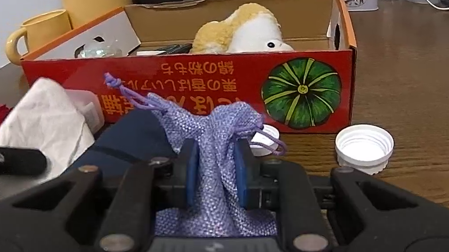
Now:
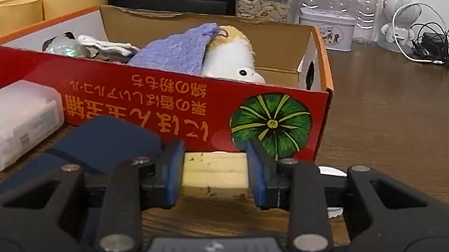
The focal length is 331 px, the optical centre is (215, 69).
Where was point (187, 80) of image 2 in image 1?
[214, 60]
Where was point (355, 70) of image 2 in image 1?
[385, 27]
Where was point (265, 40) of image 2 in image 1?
[289, 11]
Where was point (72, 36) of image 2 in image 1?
[101, 39]
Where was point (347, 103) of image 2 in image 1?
[378, 60]
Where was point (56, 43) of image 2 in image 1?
[87, 48]
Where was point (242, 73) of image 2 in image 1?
[270, 45]
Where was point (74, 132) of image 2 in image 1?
[113, 127]
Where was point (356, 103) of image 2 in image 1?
[388, 59]
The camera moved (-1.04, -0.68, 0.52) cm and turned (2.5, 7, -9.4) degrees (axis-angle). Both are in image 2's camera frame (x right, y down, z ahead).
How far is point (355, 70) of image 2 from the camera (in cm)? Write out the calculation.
Same point in image 1: (385, 27)
Lens distortion: too large to triangulate
Estimated depth ≈ 49.0 cm
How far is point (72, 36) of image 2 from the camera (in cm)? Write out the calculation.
Same point in image 1: (101, 39)
Lens distortion: too large to triangulate
Estimated depth ≈ 41.9 cm
